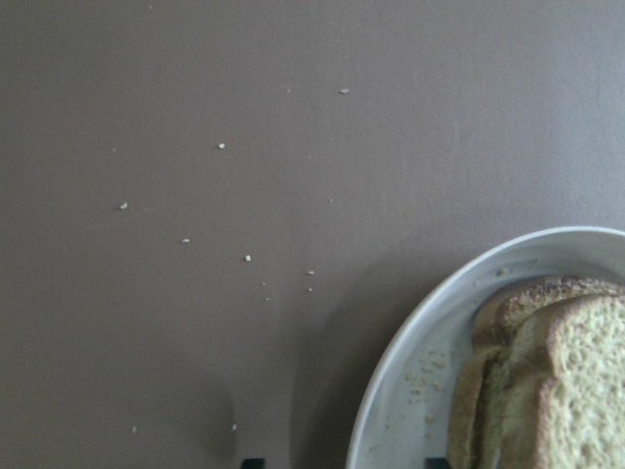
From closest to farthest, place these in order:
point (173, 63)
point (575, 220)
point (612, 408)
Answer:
point (612, 408)
point (173, 63)
point (575, 220)

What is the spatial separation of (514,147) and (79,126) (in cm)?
18.0

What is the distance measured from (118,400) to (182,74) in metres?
0.121

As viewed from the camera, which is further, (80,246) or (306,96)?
(306,96)

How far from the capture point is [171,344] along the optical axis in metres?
0.163

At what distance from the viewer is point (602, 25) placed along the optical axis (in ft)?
0.738

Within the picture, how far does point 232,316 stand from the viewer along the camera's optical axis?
0.169 metres

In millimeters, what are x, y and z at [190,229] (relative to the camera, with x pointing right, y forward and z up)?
(-45, 169, 3)

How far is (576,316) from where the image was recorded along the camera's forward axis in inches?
6.04

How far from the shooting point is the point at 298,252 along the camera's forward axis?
0.582 feet

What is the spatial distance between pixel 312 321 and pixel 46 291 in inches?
3.71

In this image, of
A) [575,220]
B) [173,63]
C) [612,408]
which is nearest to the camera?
[612,408]

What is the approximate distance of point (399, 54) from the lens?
197mm

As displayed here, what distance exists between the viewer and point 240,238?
173 mm

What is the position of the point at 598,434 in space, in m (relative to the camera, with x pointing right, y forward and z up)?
(0.091, 0.144, -0.063)

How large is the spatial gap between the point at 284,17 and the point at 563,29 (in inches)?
5.42

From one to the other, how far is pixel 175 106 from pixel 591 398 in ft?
0.579

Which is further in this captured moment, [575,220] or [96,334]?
[575,220]

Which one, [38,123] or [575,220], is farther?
[575,220]

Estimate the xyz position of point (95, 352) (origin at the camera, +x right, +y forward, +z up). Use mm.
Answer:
(-76, 158, -40)

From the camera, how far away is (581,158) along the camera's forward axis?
214 mm

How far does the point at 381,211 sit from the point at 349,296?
37 mm

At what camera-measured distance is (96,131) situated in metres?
0.165
